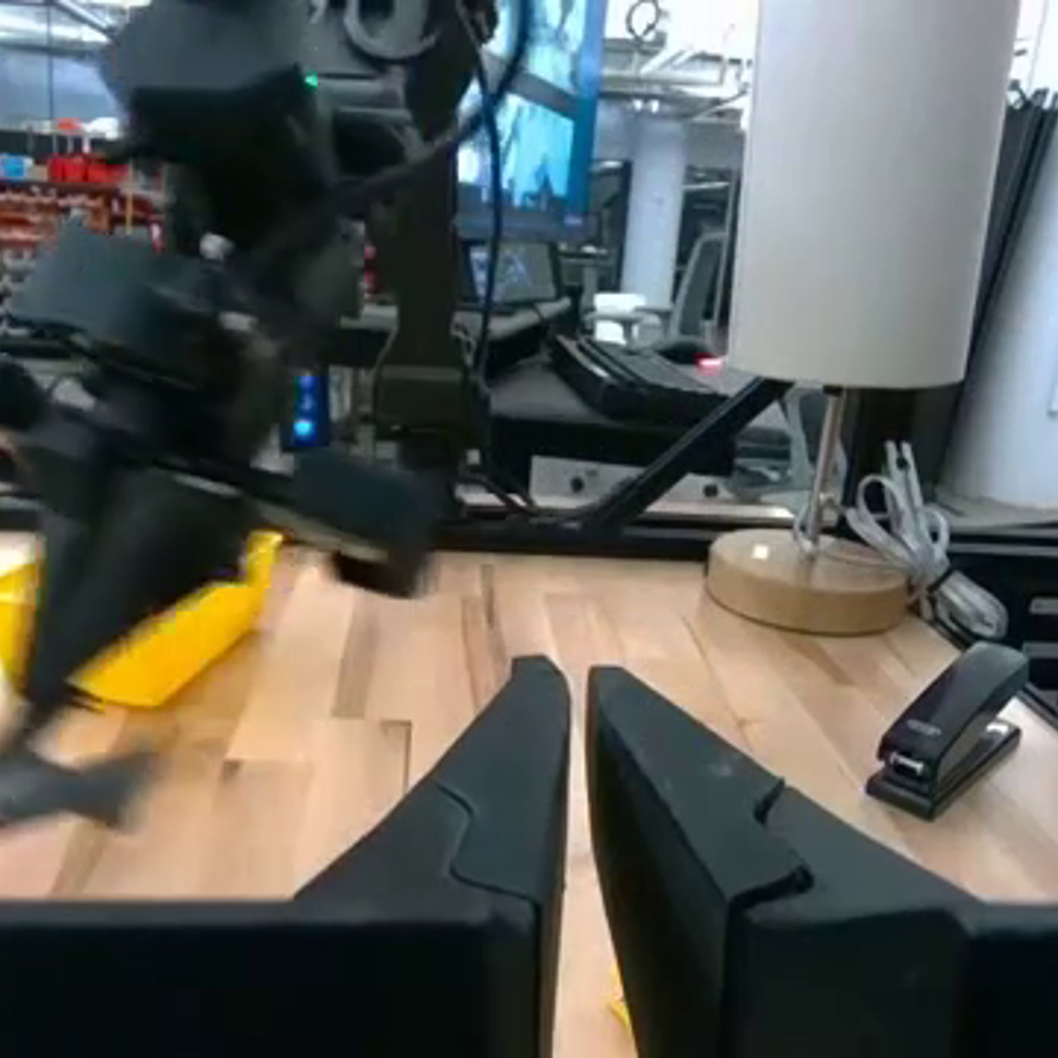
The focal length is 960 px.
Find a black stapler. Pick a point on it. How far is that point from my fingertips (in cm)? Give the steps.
Where the fingertips would meet: pixel (578, 704), depth ≈ 11.0 cm
Black stapler: pixel (947, 736), depth ≈ 42.7 cm
Forward = object depth - fingertip depth = 42.7 - 11.0 = 31.7 cm
Right of the fingertips ≈ 19.6 cm
Down from the fingertips ≈ 7.0 cm
Straight-line distance = sqrt(forward^2 + right^2 + down^2) = sqrt(31.7^2 + 19.6^2 + 7.0^2) = 37.9 cm
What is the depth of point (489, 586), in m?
0.62
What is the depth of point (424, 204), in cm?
64.0
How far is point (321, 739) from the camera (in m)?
0.46
